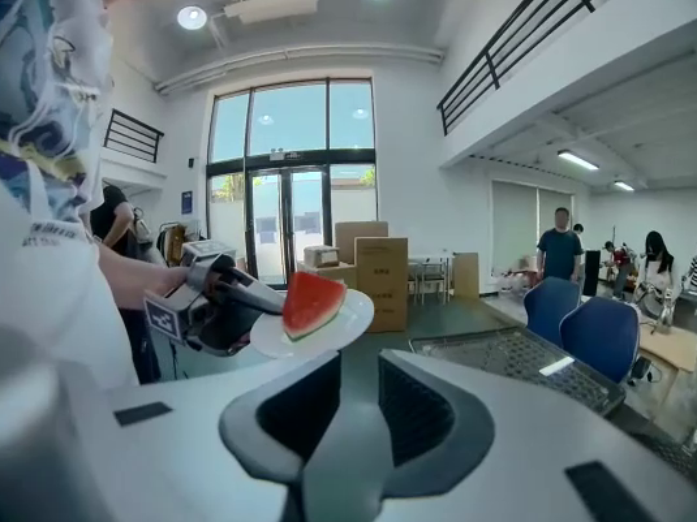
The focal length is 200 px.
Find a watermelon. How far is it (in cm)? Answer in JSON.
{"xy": [313, 298], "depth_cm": 22.3}
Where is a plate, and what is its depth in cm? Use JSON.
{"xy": [353, 319], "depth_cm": 21.6}
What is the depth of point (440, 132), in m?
3.374
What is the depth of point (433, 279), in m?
3.073
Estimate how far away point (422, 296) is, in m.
3.123
